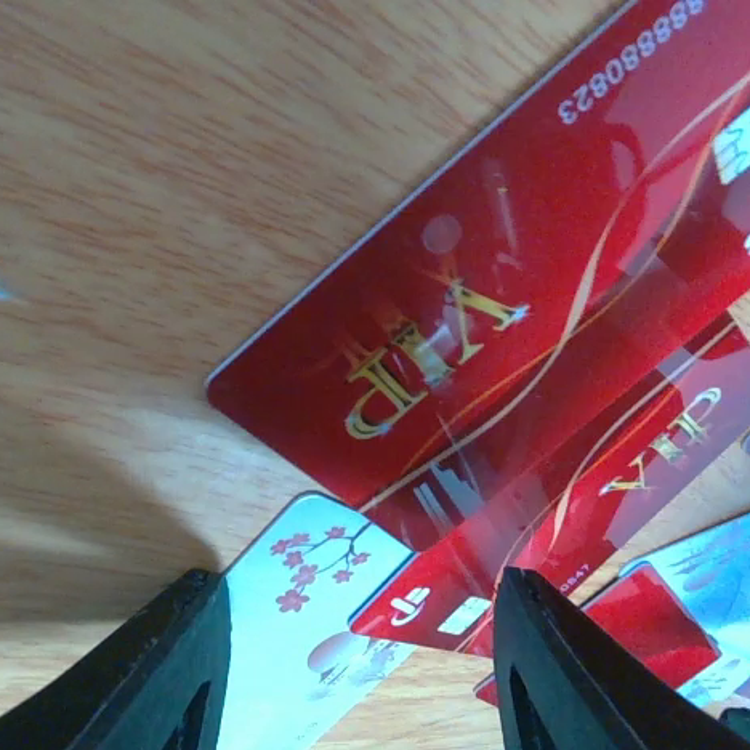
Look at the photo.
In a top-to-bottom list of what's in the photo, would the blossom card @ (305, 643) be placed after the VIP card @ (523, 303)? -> yes
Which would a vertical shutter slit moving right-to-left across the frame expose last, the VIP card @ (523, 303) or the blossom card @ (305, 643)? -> the blossom card
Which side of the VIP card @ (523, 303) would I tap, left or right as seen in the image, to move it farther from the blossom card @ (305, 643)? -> left
